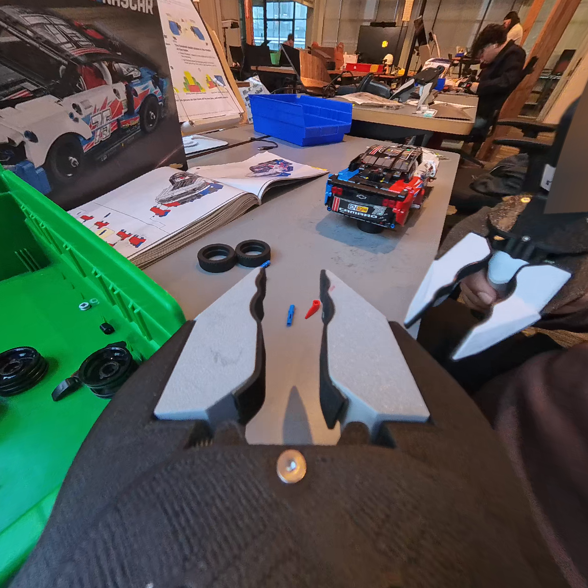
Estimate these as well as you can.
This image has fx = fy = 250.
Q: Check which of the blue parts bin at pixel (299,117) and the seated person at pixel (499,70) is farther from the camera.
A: the seated person
